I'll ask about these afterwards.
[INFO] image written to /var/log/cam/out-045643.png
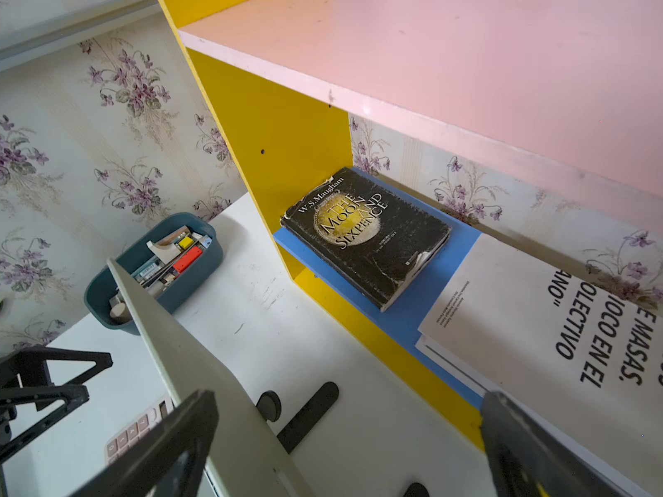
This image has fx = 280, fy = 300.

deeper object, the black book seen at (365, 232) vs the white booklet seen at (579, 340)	the black book
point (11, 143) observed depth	465mm
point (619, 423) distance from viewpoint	221mm
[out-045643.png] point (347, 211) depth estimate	436mm
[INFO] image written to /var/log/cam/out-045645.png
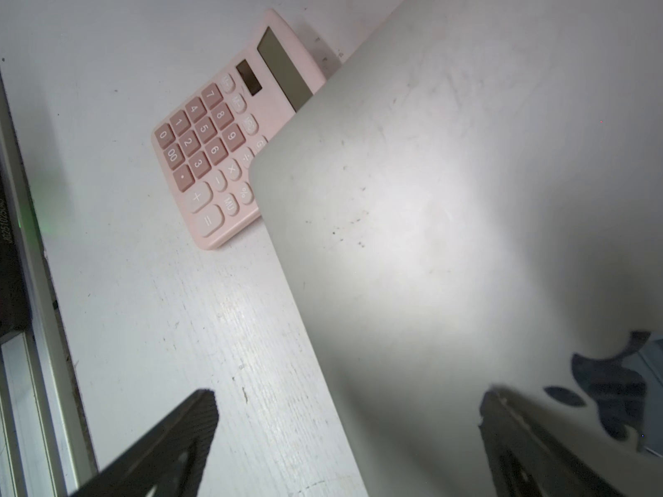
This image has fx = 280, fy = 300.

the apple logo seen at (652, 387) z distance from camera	74mm
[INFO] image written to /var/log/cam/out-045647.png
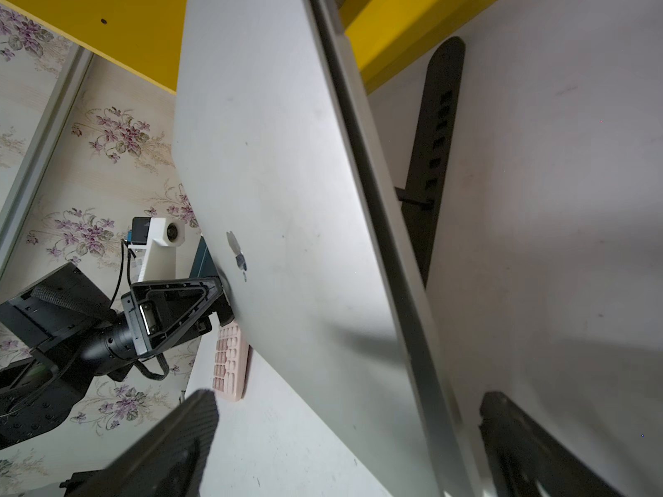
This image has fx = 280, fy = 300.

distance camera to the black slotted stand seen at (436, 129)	183mm
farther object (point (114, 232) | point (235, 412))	point (114, 232)
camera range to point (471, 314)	135mm
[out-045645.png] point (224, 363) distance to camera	209mm
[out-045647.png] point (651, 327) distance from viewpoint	86mm
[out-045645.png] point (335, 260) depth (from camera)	123mm
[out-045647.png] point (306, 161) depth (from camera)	86mm
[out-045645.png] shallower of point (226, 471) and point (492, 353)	point (492, 353)
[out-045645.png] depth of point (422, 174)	106mm
